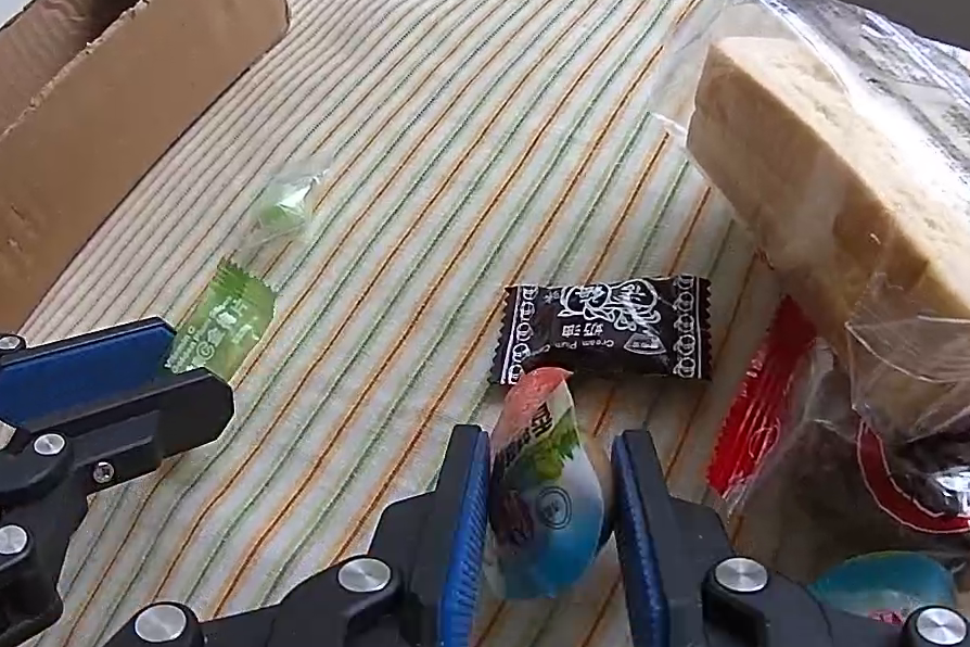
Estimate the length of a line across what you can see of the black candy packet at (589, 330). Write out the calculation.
True size ≈ 5.1 cm
Edge pixels: (498, 334), (708, 327)
Size in the image = √((708 − 498)² + (334 − 327)²) = 210 px
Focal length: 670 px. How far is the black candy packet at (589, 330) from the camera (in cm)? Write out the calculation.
Distance = focal length × true size / size in the image = 670 × 5.1 / 210 = 16.3 cm
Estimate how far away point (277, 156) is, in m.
0.228
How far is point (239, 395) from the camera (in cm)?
16.9
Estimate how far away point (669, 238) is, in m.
0.177
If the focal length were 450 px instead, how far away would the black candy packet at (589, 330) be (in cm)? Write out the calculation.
Distance = focal length × true size / size in the image = 450 × 5.1 / 210 = 10.9 cm
